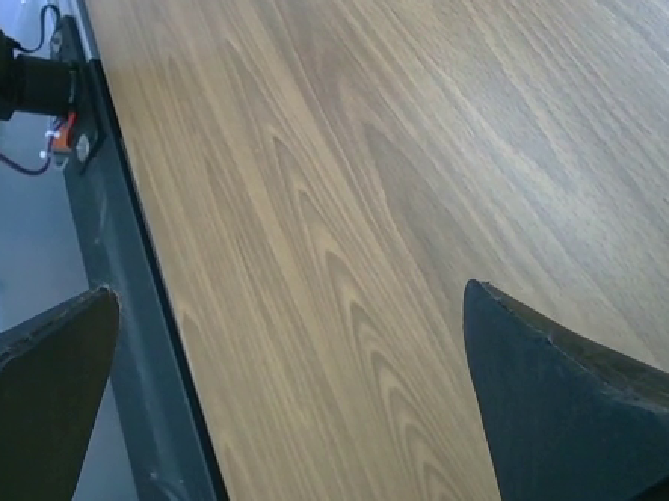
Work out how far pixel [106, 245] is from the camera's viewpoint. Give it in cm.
58.8

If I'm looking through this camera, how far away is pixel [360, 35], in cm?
33.3

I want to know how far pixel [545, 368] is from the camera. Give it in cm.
10.0

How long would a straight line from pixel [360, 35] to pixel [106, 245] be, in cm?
37.1

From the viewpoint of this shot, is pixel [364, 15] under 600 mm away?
Yes

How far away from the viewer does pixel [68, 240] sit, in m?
0.672

